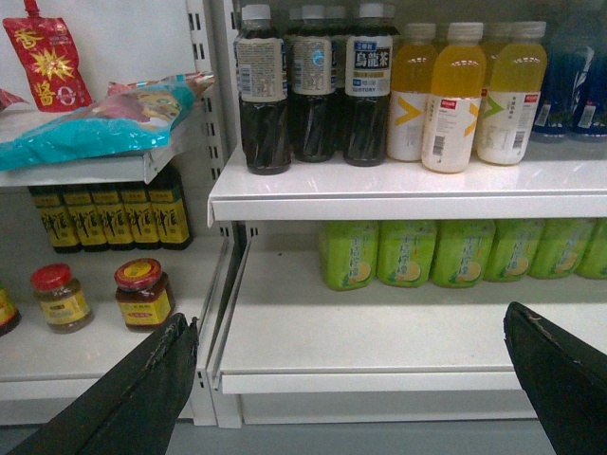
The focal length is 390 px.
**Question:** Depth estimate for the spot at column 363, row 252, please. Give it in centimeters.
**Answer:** 70 centimeters

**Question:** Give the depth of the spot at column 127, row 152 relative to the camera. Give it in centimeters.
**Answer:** 45 centimeters

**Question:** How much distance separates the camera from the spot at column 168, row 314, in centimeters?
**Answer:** 67 centimeters

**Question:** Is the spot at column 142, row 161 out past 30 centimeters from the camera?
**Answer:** yes

